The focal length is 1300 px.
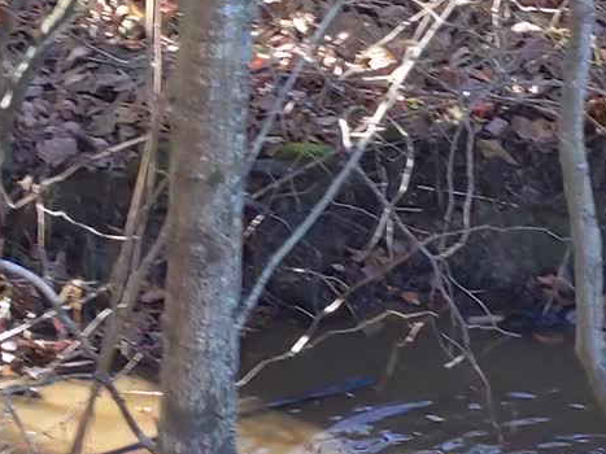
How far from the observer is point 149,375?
576 cm

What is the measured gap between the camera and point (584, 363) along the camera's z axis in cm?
448

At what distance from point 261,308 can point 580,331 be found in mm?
2173

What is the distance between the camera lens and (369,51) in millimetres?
6545

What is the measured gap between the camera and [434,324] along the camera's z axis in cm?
612

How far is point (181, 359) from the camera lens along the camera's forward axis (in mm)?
3255

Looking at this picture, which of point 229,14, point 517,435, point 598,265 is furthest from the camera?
point 517,435

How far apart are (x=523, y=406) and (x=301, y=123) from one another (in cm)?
182

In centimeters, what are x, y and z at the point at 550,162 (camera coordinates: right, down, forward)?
(125, -33, 658)

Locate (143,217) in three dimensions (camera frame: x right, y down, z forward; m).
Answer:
(-0.43, -0.03, 3.49)

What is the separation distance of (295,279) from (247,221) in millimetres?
371

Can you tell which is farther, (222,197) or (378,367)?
(378,367)

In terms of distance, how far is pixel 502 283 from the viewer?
6.55 metres

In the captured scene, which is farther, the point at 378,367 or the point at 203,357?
the point at 378,367

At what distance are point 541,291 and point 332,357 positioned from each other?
1.19m

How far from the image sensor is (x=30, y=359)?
578 centimetres

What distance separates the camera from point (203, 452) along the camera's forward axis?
10.8ft

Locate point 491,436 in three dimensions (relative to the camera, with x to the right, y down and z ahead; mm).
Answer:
(781, 870, 5400)

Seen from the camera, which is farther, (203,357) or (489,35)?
(489,35)

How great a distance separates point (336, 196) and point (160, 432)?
10.1 ft

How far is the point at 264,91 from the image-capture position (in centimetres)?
659

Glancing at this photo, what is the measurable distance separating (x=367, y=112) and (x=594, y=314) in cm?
218

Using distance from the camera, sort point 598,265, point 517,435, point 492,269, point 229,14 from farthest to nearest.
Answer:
point 492,269
point 517,435
point 598,265
point 229,14
